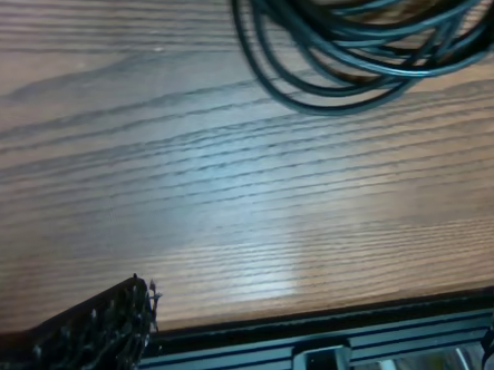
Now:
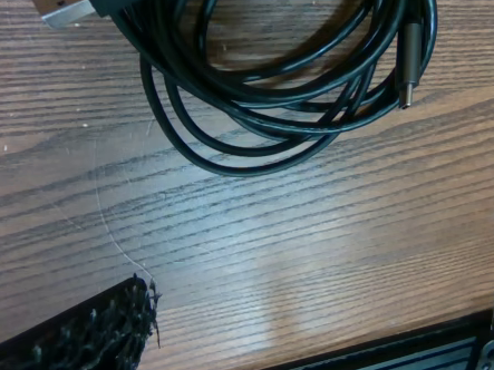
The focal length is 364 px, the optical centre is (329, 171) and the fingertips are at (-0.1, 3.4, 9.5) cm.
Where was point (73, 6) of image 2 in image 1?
out of view
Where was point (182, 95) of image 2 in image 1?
[268, 26]
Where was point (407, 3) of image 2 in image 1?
out of view
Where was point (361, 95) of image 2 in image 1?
[449, 41]
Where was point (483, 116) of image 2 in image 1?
out of view
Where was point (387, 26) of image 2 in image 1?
out of view
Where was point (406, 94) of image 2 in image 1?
out of view
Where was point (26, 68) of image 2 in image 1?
out of view
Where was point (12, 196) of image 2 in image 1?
[81, 116]
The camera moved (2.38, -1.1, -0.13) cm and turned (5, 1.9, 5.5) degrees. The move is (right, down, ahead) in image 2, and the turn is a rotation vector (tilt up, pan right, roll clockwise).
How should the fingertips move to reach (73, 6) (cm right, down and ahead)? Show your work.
Match in image 1: out of view, so can't triangulate
Depth by eye ~ 10.0 cm
Right of the camera ~ -7.2 cm
Down from the camera ~ -4.6 cm
From the fingertips = (right, down, depth) - fingertips = (-7.2, -4.6, 10.0) - (-0.1, 3.4, 9.5) = (-7.1, -8.0, 0.5) cm
Between the fingers? no
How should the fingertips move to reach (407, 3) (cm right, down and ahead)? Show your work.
Match in image 1: out of view, so can't triangulate
Depth by eye ~ 12.4 cm
Right of the camera = (x - centre x) * depth / focal length = (407 - 329) * 12.4 / 364 = 2.7 cm
Down from the camera = (y - centre y) * depth / focal length = (3 - 171) * 12.4 / 364 = -5.7 cm
From the fingertips = (right, down, depth) - fingertips = (2.7, -5.7, 12.4) - (-0.1, 3.4, 9.5) = (2.8, -9.1, 2.9) cm
Between the fingers? no
